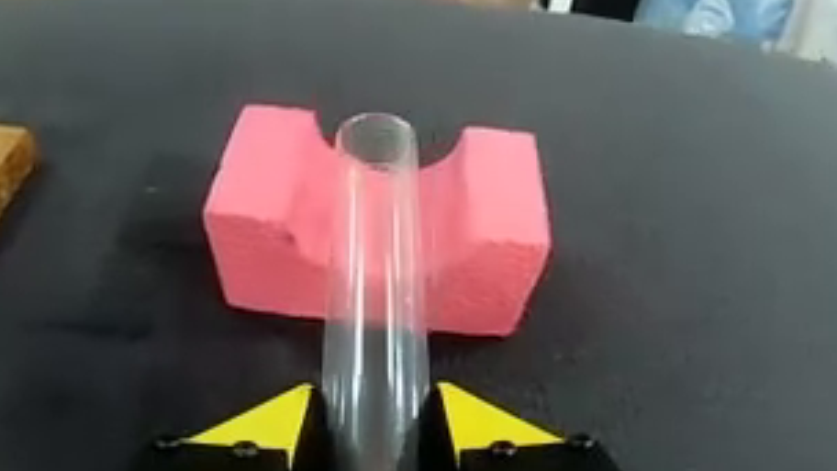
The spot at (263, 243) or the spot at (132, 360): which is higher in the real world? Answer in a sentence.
It's the spot at (263, 243).
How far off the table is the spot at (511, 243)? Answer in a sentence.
It's 3.9 cm up.
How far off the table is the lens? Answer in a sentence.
It's 13.6 cm up.
